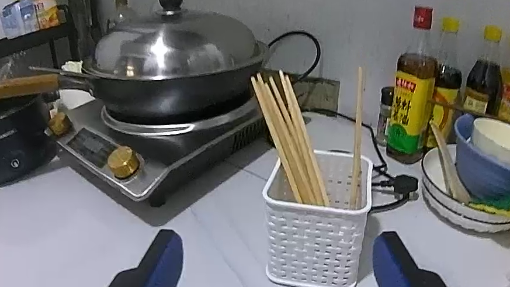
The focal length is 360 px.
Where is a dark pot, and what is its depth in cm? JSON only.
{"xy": [5, 141], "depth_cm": 49.2}
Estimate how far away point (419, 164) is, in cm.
59.2
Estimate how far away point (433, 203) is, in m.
0.46
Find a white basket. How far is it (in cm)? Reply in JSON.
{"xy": [314, 241], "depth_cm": 33.1}
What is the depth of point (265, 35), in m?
0.79
